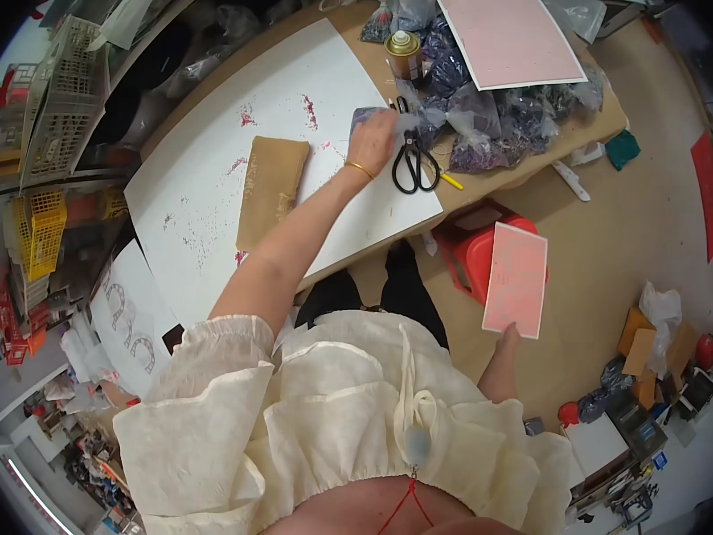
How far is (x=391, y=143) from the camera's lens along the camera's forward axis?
0.45m

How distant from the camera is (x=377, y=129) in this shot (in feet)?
1.38

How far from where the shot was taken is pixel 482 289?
0.84 meters

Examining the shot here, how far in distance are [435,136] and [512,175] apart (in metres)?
0.20

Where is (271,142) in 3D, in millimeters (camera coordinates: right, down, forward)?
(-193, -284, 554)

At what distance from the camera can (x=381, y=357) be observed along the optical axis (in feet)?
0.83

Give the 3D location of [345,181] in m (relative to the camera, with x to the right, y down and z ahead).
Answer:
(-0.018, -0.137, 0.419)

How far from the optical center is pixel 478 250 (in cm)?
82.6

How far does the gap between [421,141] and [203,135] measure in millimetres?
573

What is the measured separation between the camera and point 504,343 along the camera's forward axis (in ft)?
1.96

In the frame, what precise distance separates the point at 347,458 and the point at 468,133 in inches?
20.36

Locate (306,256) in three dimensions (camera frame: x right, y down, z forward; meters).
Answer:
(-0.067, -0.015, 0.366)

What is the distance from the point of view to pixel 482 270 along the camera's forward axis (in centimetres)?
82.6

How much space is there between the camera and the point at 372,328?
0.33 metres

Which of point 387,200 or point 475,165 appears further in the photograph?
point 387,200

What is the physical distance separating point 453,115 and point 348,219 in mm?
316

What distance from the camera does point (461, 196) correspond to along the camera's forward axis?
1.805 ft

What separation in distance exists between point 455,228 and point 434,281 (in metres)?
0.33

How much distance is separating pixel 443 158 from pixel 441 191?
2.95 inches

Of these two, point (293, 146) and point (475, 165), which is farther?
point (293, 146)
